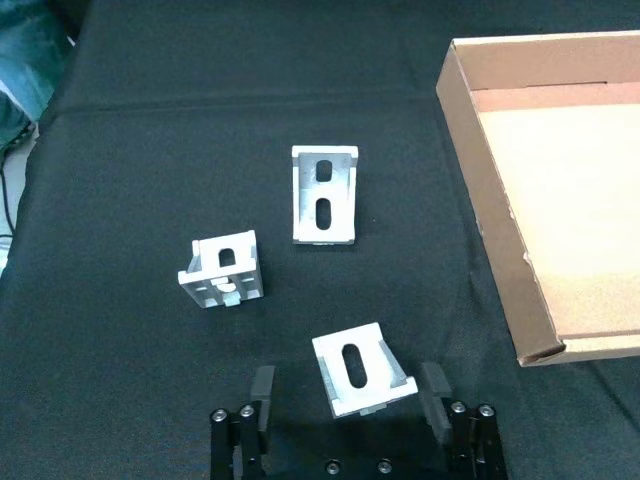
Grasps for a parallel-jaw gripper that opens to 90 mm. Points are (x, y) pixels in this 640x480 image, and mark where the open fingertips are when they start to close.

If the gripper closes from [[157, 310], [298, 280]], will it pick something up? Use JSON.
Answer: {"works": true}

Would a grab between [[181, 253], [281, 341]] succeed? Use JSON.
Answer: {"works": false, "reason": "blocked"}

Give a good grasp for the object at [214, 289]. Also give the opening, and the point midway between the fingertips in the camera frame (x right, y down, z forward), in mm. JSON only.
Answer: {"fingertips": [[153, 314], [300, 273]], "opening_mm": 77, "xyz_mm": [-47, 27, 204]}

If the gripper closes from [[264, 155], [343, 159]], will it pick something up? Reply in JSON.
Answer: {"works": false, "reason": "slips"}

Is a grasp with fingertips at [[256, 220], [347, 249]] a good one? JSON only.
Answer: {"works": false, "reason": "slips"}

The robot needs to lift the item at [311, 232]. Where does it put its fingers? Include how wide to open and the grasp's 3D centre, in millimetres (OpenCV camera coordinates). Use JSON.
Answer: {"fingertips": [[275, 200], [371, 201]], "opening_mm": 56, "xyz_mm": [3, -23, 230]}

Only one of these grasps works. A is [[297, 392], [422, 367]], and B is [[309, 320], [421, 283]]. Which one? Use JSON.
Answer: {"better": "A", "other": "misses"}

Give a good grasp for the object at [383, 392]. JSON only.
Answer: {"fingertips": [[300, 393], [418, 363]]}

